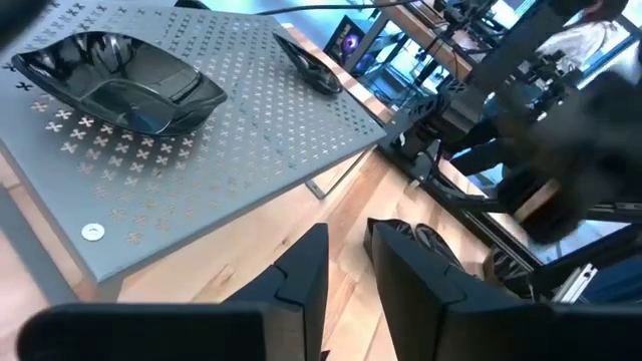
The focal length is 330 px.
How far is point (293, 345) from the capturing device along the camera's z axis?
4.8 cm

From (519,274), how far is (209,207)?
1.906 ft

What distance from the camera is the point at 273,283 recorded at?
65 millimetres

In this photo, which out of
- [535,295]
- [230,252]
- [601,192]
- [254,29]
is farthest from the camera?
[535,295]

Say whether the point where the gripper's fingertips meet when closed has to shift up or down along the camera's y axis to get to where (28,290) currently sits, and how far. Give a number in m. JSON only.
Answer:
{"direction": "down", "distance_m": 0.059}

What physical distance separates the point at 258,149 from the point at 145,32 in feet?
0.46

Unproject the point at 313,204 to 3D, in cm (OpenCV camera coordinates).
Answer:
(-1.3, 2.8, 44.9)

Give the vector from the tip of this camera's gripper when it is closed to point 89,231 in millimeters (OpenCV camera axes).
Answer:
(-123, 4, 46)

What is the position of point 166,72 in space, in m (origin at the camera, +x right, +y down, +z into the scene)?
(-0.097, -0.069, 0.200)

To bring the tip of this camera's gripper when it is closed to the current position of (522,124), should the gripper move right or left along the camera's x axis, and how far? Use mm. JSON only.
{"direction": "right", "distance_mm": 116}

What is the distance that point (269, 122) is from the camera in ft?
0.93

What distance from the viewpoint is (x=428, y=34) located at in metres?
1.56

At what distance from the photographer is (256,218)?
0.39m

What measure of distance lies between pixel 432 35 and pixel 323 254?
5.708 ft

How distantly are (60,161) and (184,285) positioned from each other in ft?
0.54

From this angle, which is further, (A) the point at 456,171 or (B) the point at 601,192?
(A) the point at 456,171

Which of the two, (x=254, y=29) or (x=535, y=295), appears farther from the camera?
(x=535, y=295)

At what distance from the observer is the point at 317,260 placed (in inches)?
3.04

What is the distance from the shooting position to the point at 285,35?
409 millimetres

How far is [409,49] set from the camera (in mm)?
2852

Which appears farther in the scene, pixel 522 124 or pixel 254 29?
pixel 254 29

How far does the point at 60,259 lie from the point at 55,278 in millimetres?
16

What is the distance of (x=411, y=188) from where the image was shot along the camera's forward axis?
61.1 centimetres

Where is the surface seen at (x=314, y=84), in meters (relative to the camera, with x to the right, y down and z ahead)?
(-0.010, -0.109, 0.358)

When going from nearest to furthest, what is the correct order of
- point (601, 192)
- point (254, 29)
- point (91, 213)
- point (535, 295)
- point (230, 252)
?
1. point (91, 213)
2. point (601, 192)
3. point (230, 252)
4. point (254, 29)
5. point (535, 295)

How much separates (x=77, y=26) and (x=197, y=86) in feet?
0.37

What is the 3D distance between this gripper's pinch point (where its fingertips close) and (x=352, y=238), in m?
0.34
